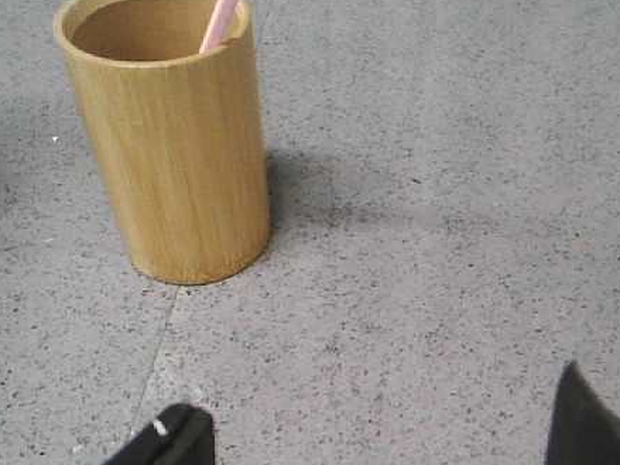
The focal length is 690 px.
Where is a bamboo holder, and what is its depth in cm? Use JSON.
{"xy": [168, 112], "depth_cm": 29.0}
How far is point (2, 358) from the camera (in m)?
0.34
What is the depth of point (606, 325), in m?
0.36
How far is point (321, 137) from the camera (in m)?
0.46
